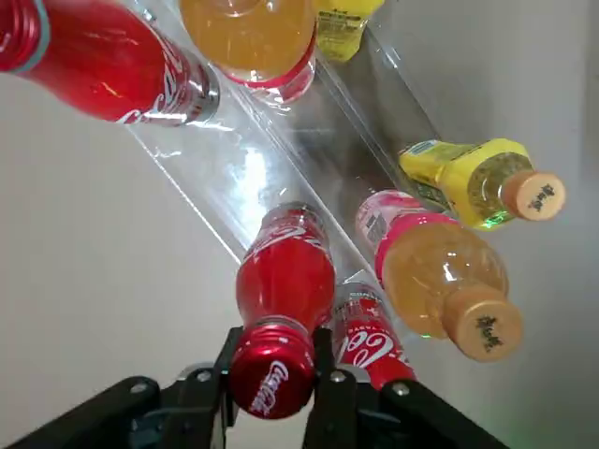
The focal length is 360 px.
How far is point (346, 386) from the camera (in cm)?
10.4
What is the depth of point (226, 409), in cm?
11.8
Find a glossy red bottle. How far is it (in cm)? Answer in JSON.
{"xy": [285, 276], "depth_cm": 16.1}
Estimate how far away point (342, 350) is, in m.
0.214
